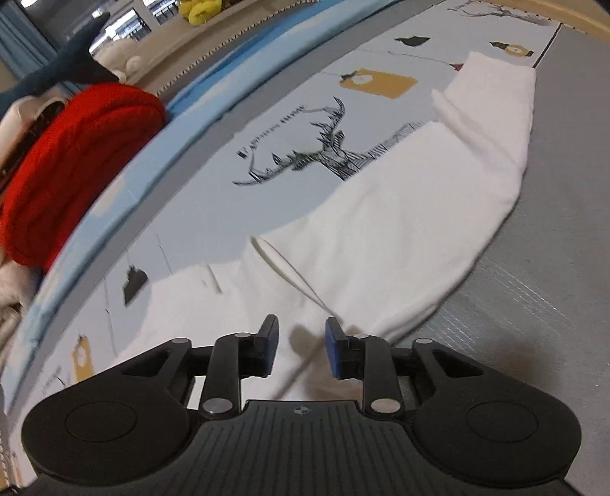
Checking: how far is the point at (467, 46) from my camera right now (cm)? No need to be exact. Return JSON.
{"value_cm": 31}

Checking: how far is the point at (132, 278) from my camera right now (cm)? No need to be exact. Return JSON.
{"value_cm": 35}

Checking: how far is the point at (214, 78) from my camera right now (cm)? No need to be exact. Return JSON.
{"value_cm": 66}

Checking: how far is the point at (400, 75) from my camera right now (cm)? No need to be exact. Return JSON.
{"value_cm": 33}

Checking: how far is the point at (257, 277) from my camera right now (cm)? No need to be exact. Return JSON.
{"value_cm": 20}

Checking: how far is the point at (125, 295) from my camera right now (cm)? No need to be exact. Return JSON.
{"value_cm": 34}

